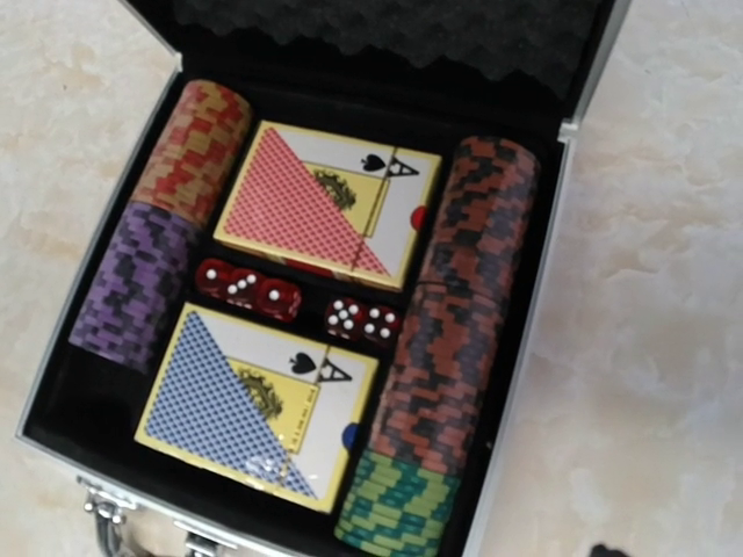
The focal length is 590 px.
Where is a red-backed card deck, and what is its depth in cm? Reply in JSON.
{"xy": [326, 203], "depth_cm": 26.3}
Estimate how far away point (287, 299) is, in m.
0.258
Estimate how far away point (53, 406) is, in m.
0.247
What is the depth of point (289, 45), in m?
0.272
